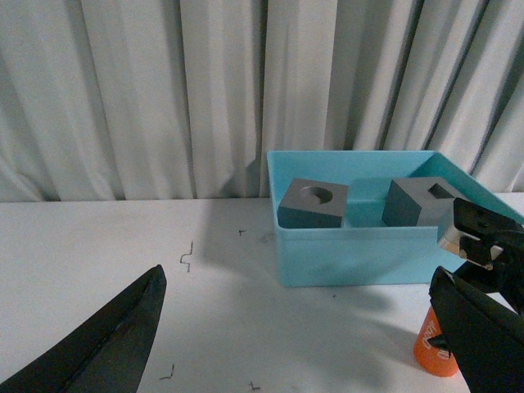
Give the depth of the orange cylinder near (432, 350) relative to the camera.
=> 12.8 inches
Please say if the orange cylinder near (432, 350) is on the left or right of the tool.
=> right
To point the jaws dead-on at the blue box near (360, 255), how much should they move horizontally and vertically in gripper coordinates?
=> 4.5 inches right, 7.5 inches down
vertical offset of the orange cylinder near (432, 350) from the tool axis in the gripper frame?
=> 8.8 inches down
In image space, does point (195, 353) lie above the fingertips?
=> no
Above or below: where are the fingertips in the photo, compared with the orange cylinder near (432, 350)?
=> above
